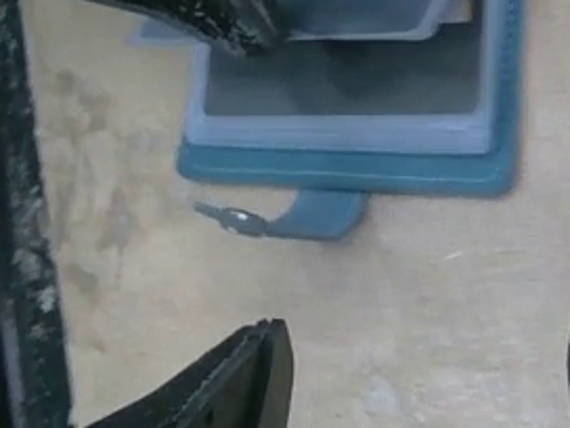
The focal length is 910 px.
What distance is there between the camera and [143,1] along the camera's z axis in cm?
21.3

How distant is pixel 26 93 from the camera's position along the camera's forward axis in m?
0.33

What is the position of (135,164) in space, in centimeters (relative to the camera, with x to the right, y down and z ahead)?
(-4.5, -1.6, 29.4)

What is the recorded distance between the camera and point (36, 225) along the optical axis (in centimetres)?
31.6

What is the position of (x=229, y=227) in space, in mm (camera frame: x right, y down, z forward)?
(-15, 3, 270)

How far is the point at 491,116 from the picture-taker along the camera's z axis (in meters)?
0.22

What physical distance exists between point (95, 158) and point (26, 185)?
0.103ft

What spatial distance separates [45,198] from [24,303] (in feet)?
0.11

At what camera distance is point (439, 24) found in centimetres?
22.4

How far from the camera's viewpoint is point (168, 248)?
0.932ft

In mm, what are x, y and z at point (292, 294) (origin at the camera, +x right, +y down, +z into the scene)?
(3, 22, 258)

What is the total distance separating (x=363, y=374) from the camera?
0.24m

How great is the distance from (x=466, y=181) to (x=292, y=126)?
2.06 inches

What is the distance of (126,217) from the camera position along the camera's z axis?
29.4 centimetres

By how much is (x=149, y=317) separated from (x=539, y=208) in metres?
0.13

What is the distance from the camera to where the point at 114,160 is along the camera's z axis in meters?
0.30
